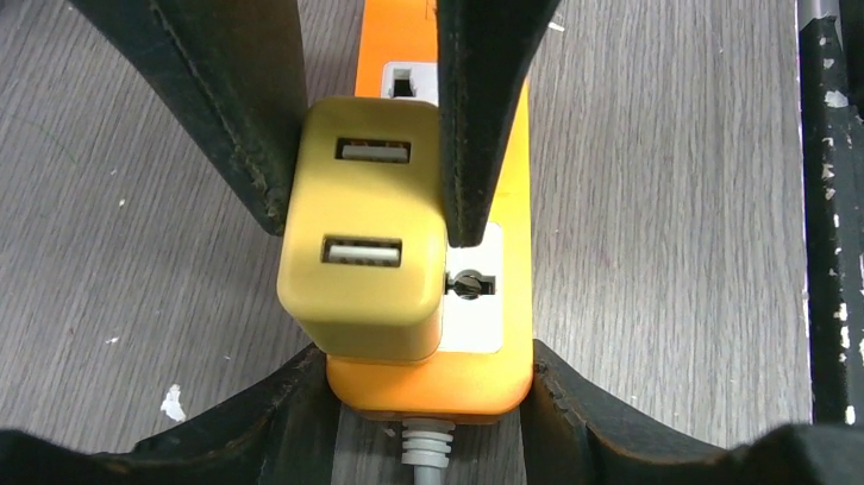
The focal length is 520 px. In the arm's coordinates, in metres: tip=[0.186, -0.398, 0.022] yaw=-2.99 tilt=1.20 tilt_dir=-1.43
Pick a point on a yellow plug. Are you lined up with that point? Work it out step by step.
Yellow plug: pixel (364, 240)
Going straight down, the gripper lands at: (428, 350)
Error right in the image ≈ -0.011 m
Error up in the image ≈ 0.002 m
Image right, in the arm's axes = (cos(yaw), sin(yaw)) = (cos(-2.99), sin(-2.99)) = (-0.989, -0.151)
Image up, in the arm's axes = (-sin(yaw), cos(yaw)) = (0.151, -0.989)
Move = error right × image right + error up × image up = -0.011 × (-0.989, -0.151) + 0.002 × (0.151, -0.989) = (0.011, 0.000) m
Goal = tip + move = (0.186, -0.398) + (0.011, 0.000) = (0.197, -0.398) m
Distance to move = √(0.011² + 0.000²) = 0.011 m
Lined up (within 0.02 m)? 0.011 < 0.02, so yes
